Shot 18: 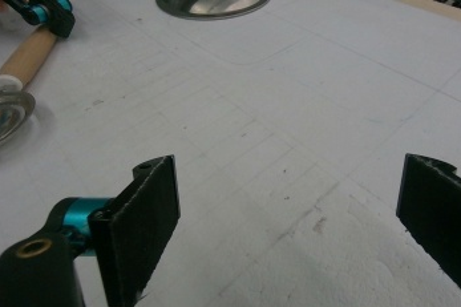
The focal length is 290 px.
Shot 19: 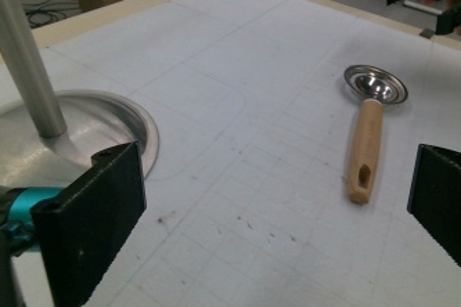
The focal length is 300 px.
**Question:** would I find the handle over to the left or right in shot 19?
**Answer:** Right

